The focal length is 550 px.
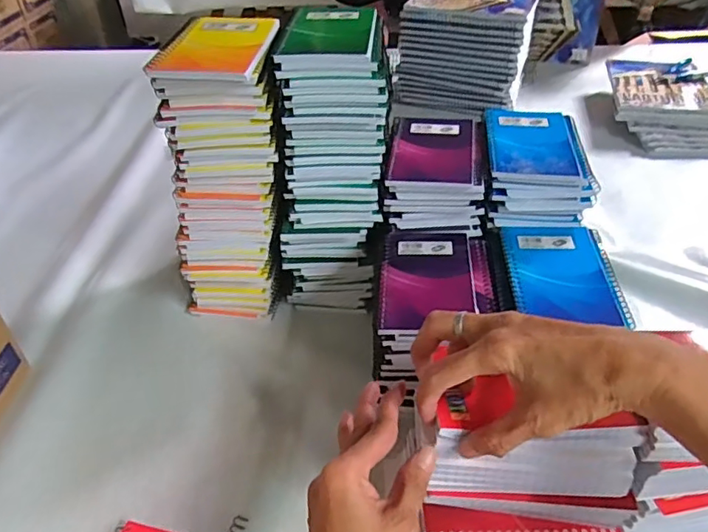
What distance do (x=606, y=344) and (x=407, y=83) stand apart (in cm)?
79.9

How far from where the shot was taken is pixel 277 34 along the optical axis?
49.2 cm

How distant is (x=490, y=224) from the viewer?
1.799 feet

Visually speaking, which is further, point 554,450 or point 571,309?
point 571,309

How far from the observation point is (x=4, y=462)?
467mm

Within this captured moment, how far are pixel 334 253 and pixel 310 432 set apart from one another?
0.610ft

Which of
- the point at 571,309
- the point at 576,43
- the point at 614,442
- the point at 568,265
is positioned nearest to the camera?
the point at 614,442

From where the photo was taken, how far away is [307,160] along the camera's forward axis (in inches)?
19.71

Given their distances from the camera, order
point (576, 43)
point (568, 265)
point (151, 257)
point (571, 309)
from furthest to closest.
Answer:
point (576, 43), point (151, 257), point (568, 265), point (571, 309)

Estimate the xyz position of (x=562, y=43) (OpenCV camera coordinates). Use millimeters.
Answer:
(430, -458, 1128)

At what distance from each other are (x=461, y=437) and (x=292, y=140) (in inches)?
11.38

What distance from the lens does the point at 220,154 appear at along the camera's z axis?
1.615ft

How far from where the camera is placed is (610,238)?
694 mm

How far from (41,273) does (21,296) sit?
0.154ft

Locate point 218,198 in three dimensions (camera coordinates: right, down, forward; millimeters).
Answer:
(-131, -65, 522)

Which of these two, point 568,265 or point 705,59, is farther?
point 705,59

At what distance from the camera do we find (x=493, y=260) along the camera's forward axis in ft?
1.719

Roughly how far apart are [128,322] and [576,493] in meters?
0.479

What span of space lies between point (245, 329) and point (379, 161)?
0.780 ft

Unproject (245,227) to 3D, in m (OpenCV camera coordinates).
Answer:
(-0.107, -0.038, 0.537)

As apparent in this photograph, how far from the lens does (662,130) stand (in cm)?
86.4

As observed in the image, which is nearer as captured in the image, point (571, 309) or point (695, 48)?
point (571, 309)

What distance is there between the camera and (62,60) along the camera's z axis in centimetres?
126.9
